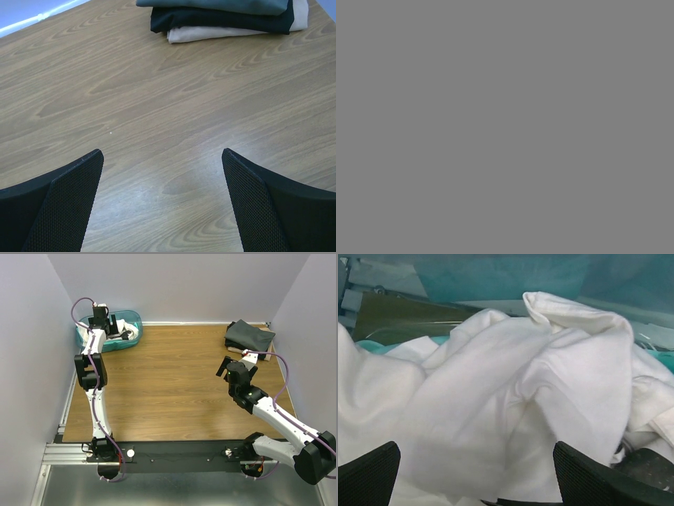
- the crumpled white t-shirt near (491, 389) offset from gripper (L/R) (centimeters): right by 1.0
